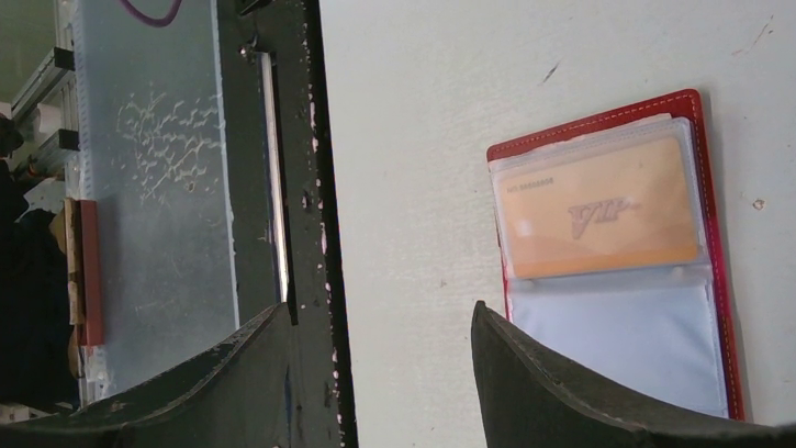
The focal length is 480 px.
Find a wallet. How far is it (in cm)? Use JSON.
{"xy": [610, 244], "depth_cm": 22.4}
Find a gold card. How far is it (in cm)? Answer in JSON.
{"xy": [597, 213], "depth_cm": 22.6}
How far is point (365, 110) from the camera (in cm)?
33.7
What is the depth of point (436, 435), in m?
0.305
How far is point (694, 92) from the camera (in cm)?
20.7
